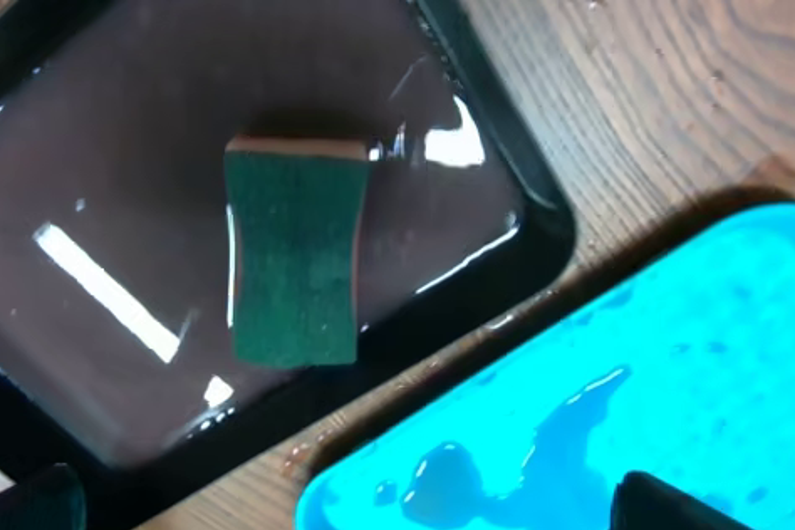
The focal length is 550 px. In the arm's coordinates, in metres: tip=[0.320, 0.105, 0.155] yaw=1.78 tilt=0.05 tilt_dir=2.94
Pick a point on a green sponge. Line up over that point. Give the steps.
Green sponge: pixel (296, 249)
Going straight down, the gripper lands at: (339, 255)
Gap right in the image ≈ -0.017 m
Gap up in the image ≈ 0.003 m
Image right, in the arm's axes = (cos(yaw), sin(yaw)) = (cos(1.78), sin(1.78)) = (-0.208, 0.978)
Image up, in the arm's axes = (-sin(yaw), cos(yaw)) = (-0.978, -0.208)
Move = gap right × image right + gap up × image up = -0.017 × (-0.208, 0.978) + 0.003 × (-0.978, -0.208) = (0.001, -0.017) m
New position = tip + move = (0.320, 0.105) + (0.001, -0.017) = (0.321, 0.088) m
Distance to move = √(0.001² + (-0.017)²) = 0.017 m
Already lined up (within 0.02 m)? 0.017 < 0.02, so yes
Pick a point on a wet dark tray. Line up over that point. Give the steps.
Wet dark tray: pixel (12, 287)
Going straight down, the gripper lands at: (339, 255)
Gap right in the image ≈ -0.152 m
Gap up in the image ≈ -0.028 m
Image right, in the arm's axes = (cos(yaw), sin(yaw)) = (cos(1.78), sin(1.78)) = (-0.208, 0.978)
Image up, in the arm's axes = (-sin(yaw), cos(yaw)) = (-0.978, -0.208)
Move = gap right × image right + gap up × image up = -0.152 × (-0.208, 0.978) + (-0.028) × (-0.978, -0.208) = (0.059, -0.143) m
New position = tip + move = (0.320, 0.105) + (0.059, -0.143) = (0.379, -0.038) m
Distance to move = √(0.059² + (-0.143)²) = 0.155 m
Already lined up (within 0.02 m)? 0.155 ≥ 0.02, so no
